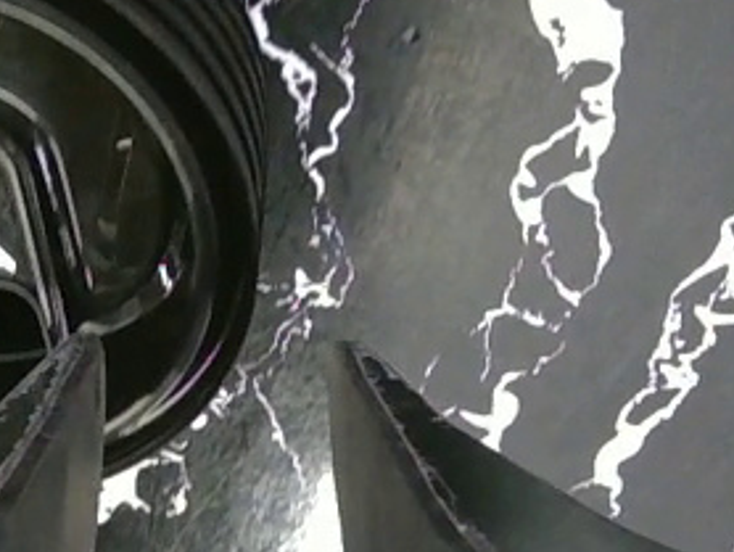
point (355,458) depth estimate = 12 centimetres
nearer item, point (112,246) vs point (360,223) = point (112,246)
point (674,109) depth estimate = 22 centimetres
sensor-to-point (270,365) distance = 25 centimetres
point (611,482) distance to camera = 28 centimetres
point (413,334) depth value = 25 centimetres
